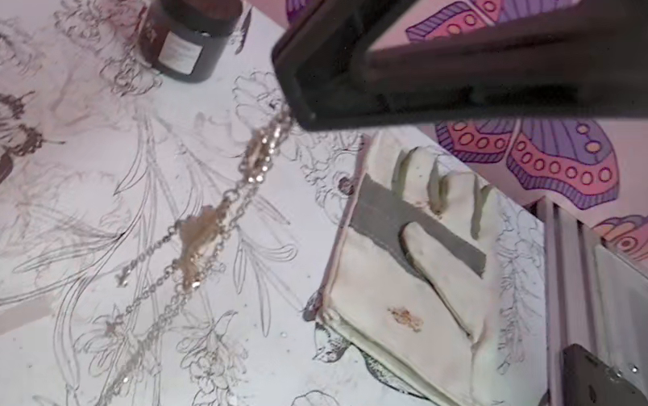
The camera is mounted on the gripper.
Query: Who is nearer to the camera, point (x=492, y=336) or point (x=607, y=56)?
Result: point (x=607, y=56)
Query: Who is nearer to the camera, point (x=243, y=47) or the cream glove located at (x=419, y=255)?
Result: cream glove located at (x=419, y=255)
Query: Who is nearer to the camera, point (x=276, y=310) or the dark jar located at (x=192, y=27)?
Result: point (x=276, y=310)
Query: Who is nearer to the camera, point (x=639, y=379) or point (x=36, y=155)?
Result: point (x=36, y=155)
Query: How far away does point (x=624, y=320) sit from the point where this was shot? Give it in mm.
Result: 593
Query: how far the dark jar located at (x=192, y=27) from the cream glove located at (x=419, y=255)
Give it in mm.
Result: 243
